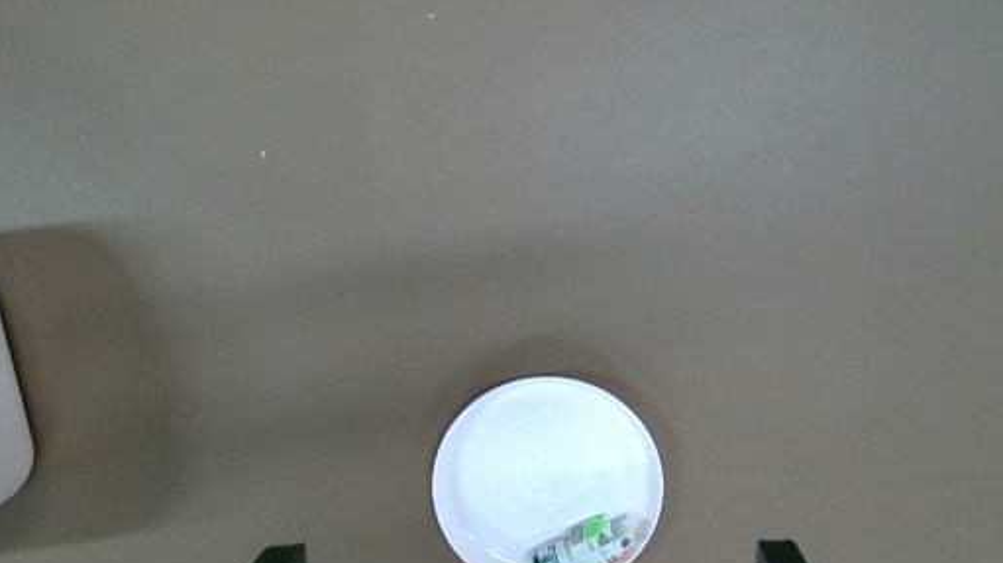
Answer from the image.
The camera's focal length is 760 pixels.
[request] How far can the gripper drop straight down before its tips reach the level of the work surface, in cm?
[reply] 44.1
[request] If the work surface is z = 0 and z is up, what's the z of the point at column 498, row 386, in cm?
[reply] 1.5
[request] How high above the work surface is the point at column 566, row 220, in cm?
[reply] 0.0
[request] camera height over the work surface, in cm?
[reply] 59.5
